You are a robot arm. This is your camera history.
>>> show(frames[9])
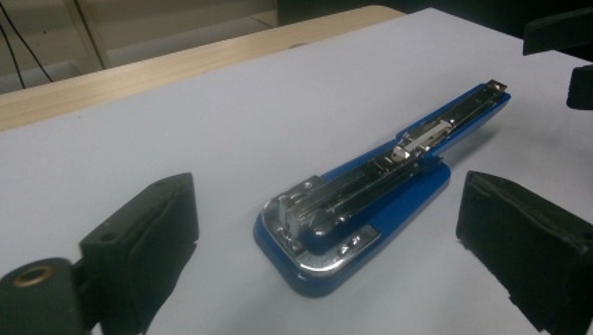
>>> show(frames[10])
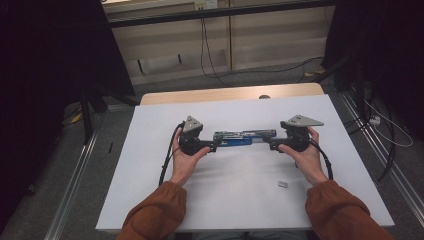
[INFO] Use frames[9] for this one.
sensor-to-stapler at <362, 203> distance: 6 inches.
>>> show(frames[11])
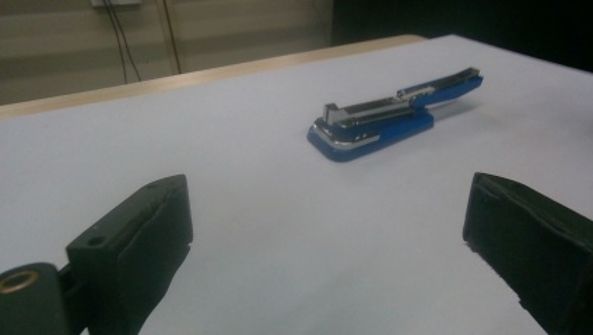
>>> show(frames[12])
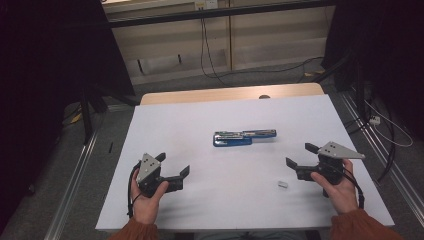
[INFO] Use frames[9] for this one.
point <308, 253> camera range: 6 inches.
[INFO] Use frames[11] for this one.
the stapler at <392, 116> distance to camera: 12 inches.
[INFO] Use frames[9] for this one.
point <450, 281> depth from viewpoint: 6 inches.
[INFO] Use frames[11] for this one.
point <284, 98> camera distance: 14 inches.
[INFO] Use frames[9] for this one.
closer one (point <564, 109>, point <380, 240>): Point <380, 240>.
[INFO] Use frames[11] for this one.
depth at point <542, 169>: 11 inches.
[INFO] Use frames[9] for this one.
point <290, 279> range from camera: 6 inches.
